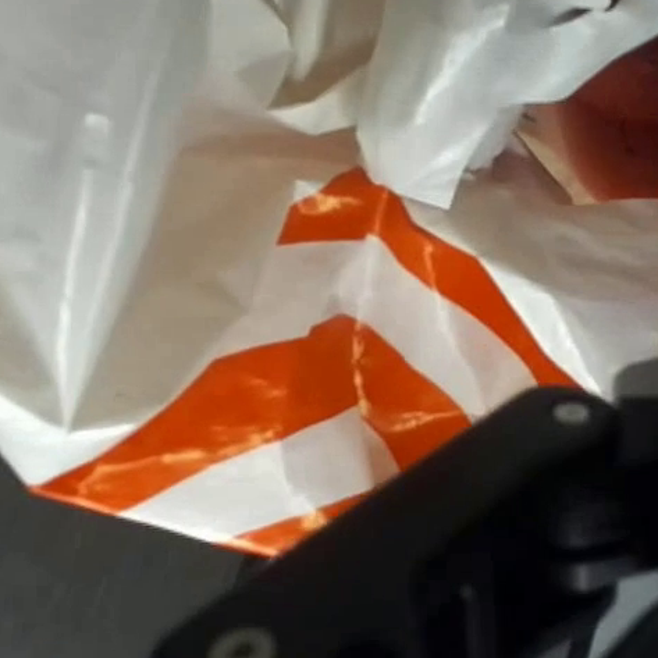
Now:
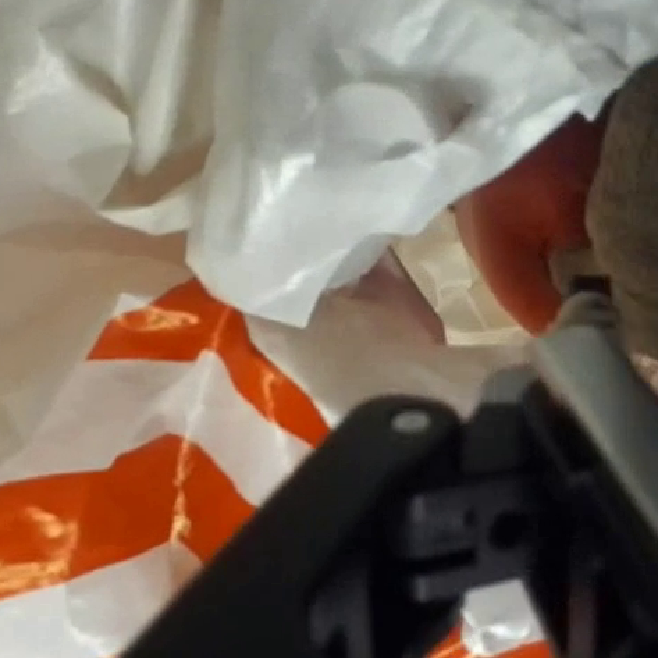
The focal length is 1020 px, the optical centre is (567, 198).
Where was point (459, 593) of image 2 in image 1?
on the gripper
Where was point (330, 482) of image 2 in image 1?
on the gripper
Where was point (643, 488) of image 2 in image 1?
on the gripper
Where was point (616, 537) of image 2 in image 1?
on the gripper
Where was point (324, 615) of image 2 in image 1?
on the gripper
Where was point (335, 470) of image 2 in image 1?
on the gripper
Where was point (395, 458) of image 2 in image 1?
on the gripper
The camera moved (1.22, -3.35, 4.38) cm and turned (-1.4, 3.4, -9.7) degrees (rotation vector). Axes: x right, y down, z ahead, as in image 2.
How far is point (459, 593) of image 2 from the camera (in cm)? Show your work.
Match in image 1: it moves with the camera, so can't triangulate
Depth by eye ≈ 11.5 cm
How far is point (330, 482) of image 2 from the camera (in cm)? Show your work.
Match in image 1: it moves with the camera, so can't triangulate
Depth by eye ≈ 10.2 cm
